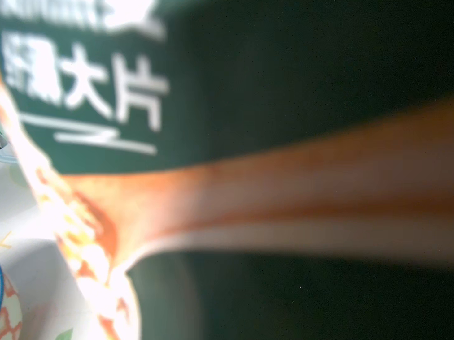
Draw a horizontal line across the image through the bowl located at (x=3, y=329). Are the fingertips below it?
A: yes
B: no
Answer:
B
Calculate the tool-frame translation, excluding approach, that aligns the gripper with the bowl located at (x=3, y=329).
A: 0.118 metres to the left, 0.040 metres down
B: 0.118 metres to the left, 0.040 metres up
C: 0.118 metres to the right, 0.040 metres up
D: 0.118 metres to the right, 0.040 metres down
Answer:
A
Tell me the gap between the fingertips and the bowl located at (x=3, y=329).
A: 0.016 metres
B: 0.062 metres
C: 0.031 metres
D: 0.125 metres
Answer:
D
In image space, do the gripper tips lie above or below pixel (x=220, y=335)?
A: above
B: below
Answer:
A
